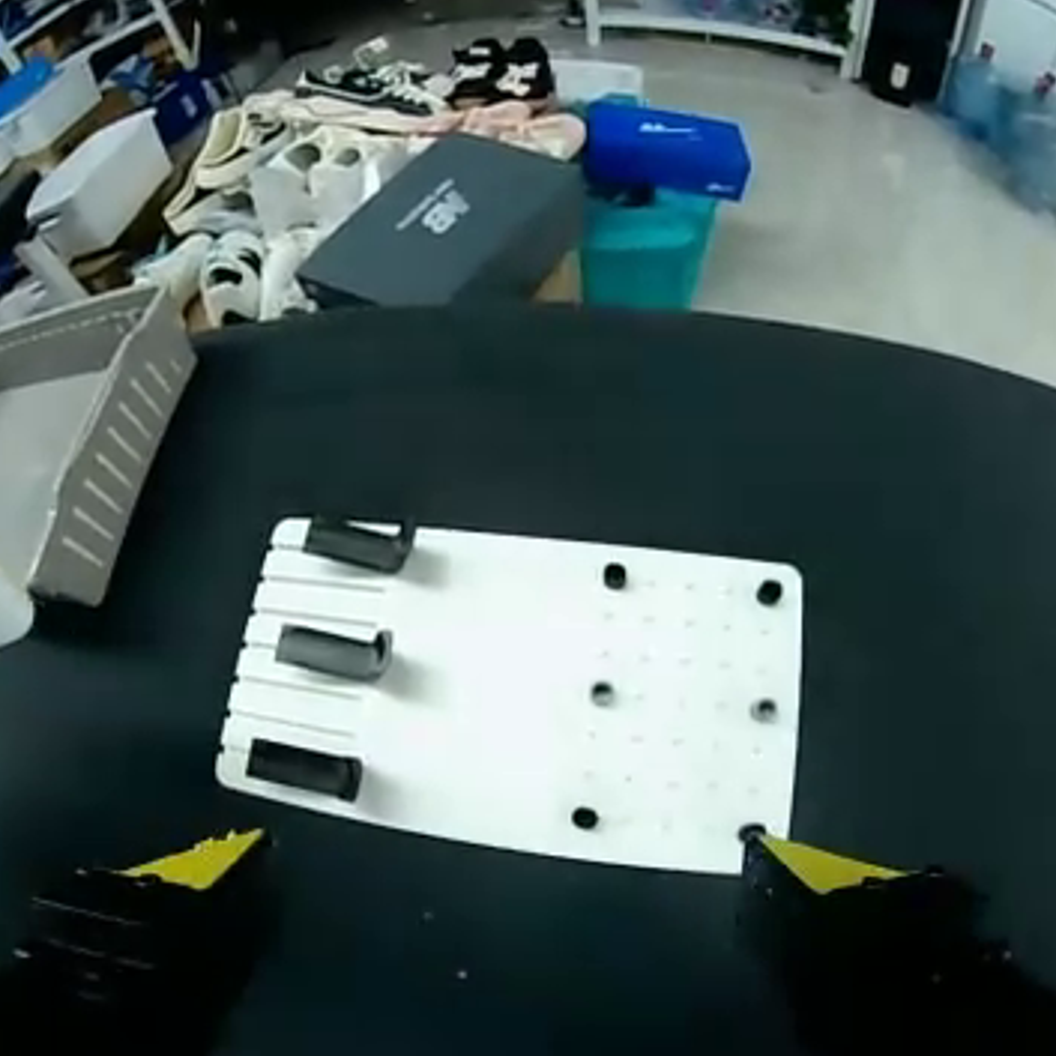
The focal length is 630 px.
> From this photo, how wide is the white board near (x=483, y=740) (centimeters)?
Edge to edge, the white board near (x=483, y=740) spans 15.8cm.
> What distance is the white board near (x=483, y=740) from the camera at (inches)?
The white board near (x=483, y=740) sits 11.9in from the camera.
